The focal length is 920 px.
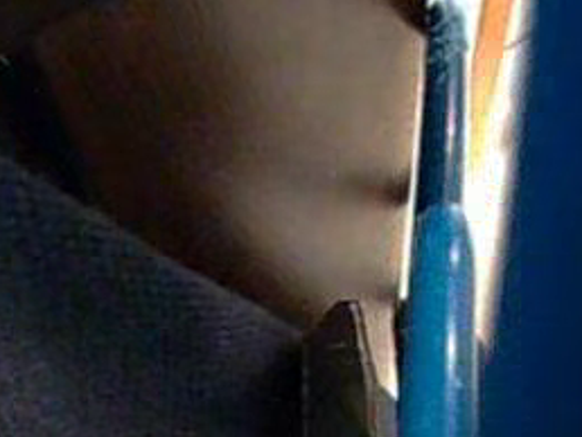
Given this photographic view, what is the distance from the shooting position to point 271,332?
8.7 cm

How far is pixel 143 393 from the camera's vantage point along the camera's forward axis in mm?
78

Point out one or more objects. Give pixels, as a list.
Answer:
- thin blue hanger [436, 424]

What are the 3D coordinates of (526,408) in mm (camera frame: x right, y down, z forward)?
(15, 12, 60)

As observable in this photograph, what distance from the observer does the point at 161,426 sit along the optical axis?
0.08 m

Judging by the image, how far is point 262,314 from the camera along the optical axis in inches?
3.52

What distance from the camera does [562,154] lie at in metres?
0.06

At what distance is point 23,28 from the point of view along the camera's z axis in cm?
6.5

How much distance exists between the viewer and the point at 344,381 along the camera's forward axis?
86 millimetres

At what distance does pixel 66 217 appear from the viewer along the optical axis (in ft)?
0.22

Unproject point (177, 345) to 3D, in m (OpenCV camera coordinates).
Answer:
(-0.010, 0.011, 0.079)
